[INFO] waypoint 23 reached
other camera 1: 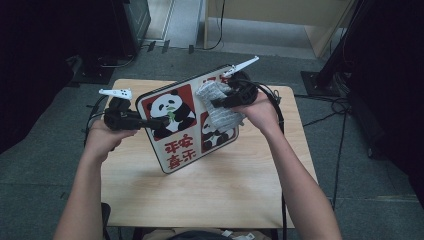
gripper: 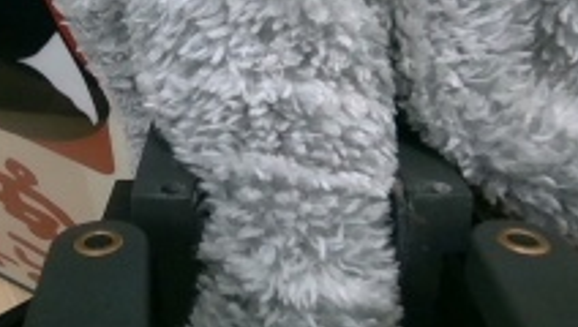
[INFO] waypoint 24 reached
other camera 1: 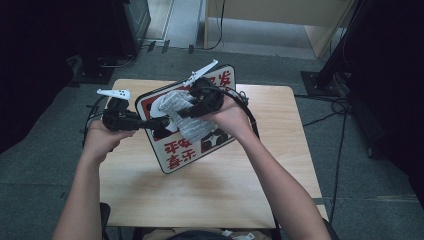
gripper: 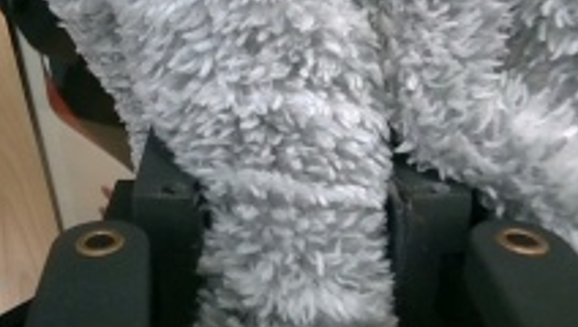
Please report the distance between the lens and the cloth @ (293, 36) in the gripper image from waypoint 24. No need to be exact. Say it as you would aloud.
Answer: Three inches
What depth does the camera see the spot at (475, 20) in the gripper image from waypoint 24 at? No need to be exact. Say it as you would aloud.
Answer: Three inches
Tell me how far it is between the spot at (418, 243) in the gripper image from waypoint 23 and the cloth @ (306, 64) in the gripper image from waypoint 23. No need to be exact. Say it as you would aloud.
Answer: One inch
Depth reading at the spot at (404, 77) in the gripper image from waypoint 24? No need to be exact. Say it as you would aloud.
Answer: Three inches
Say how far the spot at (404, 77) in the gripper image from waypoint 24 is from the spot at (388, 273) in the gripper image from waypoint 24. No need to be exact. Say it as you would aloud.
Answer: One inch
